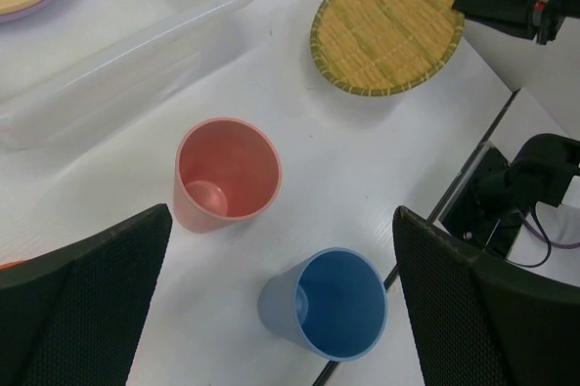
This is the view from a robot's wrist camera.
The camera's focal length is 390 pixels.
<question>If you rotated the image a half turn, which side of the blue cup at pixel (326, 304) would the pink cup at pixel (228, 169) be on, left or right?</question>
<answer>right</answer>
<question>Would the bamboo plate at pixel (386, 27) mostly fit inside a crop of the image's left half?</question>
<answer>no</answer>
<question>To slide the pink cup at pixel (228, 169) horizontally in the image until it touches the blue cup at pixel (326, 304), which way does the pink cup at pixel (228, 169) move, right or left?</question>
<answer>right</answer>
